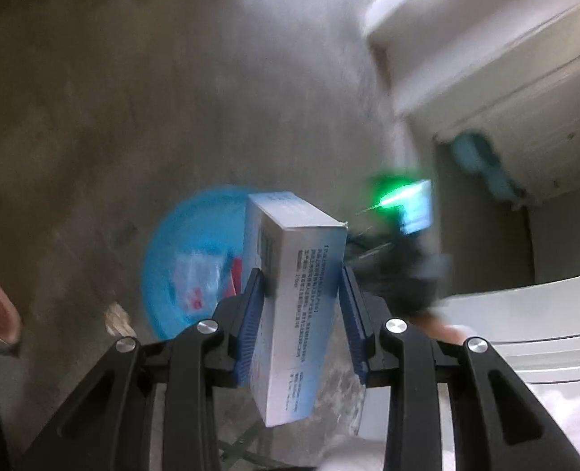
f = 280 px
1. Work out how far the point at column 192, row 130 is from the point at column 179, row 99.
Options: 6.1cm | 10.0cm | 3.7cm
10.0cm
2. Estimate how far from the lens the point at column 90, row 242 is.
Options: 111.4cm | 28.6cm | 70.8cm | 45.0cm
45.0cm
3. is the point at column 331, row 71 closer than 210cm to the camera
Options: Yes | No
Yes
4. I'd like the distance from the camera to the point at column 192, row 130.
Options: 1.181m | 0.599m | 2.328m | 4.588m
0.599m
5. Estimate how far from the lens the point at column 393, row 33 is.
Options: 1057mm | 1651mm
1057mm
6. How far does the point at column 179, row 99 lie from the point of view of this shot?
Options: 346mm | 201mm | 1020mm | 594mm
594mm
